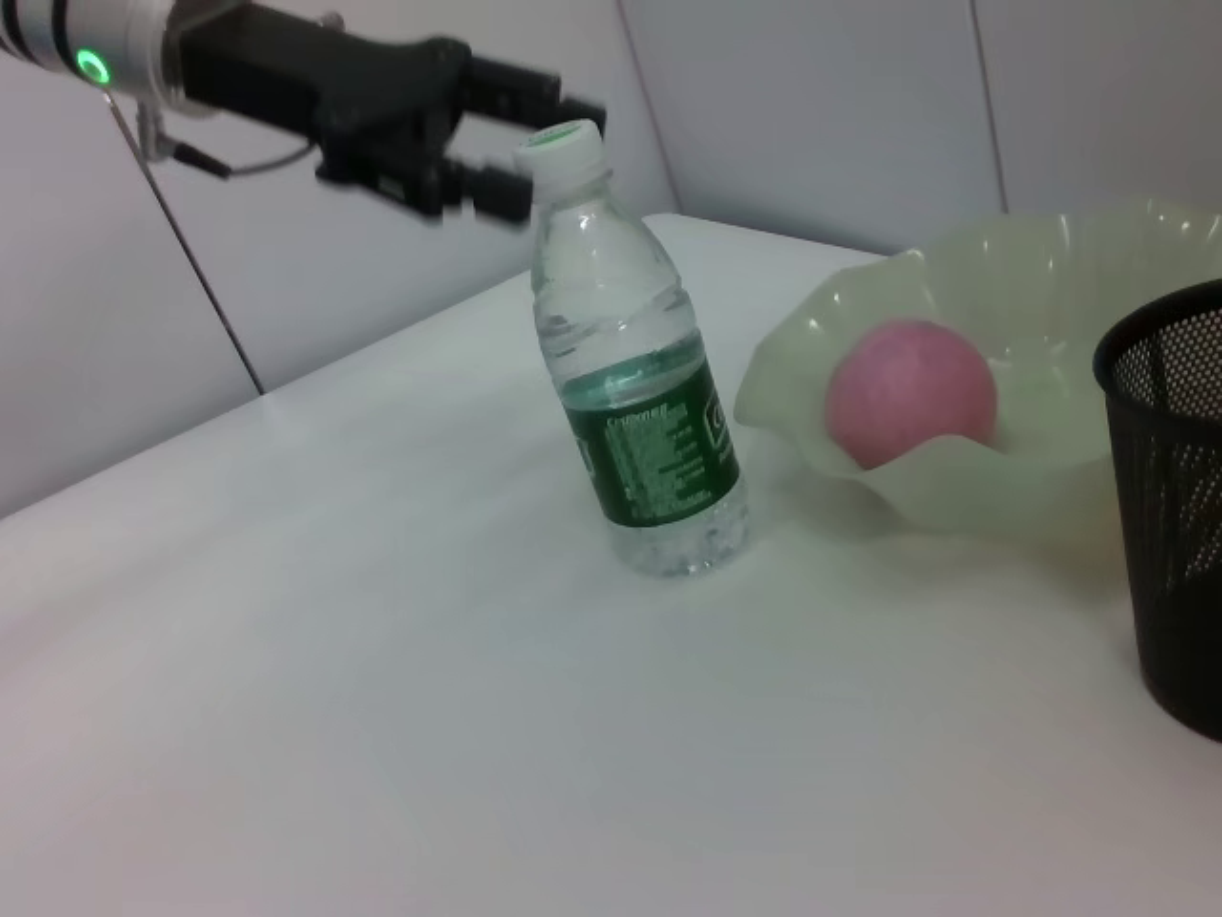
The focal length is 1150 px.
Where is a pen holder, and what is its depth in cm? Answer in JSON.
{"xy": [1175, 518], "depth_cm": 28.9}
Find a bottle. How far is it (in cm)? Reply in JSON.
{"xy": [640, 402], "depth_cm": 42.6}
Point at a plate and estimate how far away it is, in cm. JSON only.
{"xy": [1070, 287], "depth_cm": 52.0}
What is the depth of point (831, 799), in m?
0.339
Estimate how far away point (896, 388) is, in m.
0.429
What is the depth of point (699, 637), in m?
0.428
